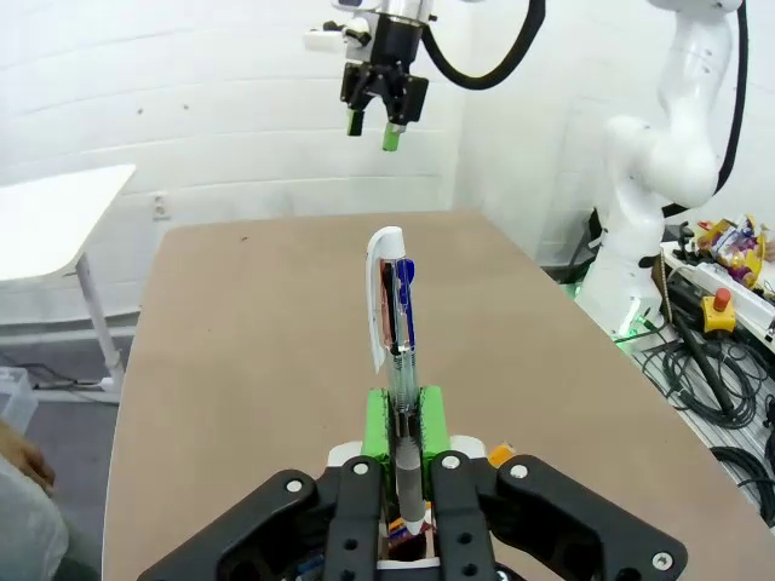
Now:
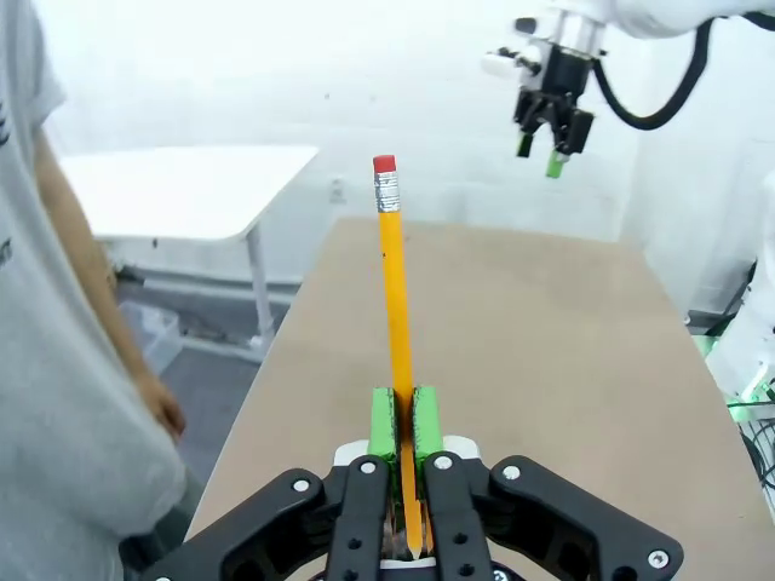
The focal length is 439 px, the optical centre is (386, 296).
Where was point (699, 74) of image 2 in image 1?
[539, 25]
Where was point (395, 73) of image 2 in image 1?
[210, 74]
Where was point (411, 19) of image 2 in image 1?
[225, 17]
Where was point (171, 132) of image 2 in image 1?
out of view
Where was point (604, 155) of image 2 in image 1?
[431, 130]
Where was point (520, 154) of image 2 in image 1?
[351, 133]
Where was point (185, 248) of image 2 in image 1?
[20, 296]
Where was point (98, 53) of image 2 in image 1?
out of view
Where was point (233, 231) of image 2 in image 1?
[61, 264]
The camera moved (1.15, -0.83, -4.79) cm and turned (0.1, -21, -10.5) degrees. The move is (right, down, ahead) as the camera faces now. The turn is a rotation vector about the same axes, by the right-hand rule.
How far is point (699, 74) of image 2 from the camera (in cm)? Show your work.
Same point in image 1: (539, 25)
Lens distortion: too large to triangulate
Estimated depth ~ 36.8 cm
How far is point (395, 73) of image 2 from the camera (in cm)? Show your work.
Same point in image 1: (210, 74)
Lens distortion: too large to triangulate
Estimated depth ~ 149.4 cm
